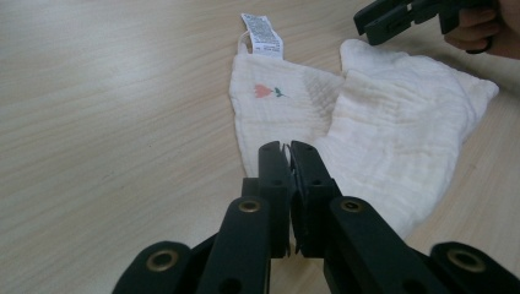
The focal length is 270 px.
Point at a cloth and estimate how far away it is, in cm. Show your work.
Location: (386, 119)
Opposite edges: (232, 74), (456, 163)
Apparent size = sqrt((456 - 232)^2 + (163 - 74)^2) = 241 px
True size: about 17.0 cm
Depth = focal length * true size / apparent size = 270 * 17.0 / 241 = 19.0 cm
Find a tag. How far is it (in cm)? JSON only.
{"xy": [266, 39], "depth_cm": 26.1}
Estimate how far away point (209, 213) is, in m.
0.144
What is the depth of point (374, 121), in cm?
19.7
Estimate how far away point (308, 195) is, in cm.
7.7
